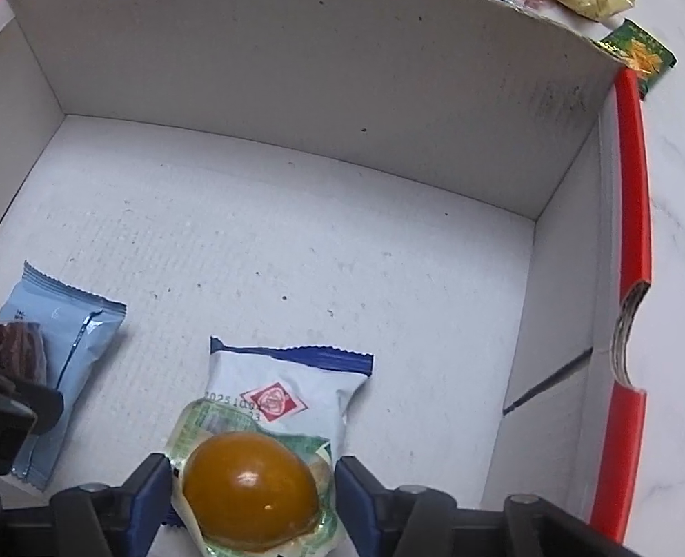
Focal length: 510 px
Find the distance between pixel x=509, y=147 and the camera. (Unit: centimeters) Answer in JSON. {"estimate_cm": 21.5}
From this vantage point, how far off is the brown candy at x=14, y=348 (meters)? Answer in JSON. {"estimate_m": 0.157}
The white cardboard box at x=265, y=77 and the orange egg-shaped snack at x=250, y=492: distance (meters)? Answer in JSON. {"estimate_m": 0.177}
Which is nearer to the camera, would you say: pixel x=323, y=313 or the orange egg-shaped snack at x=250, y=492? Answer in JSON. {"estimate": "orange egg-shaped snack at x=250, y=492"}
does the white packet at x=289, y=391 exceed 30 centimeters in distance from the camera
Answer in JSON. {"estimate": false}
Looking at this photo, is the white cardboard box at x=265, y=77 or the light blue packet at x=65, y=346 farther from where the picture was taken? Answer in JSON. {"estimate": "white cardboard box"}
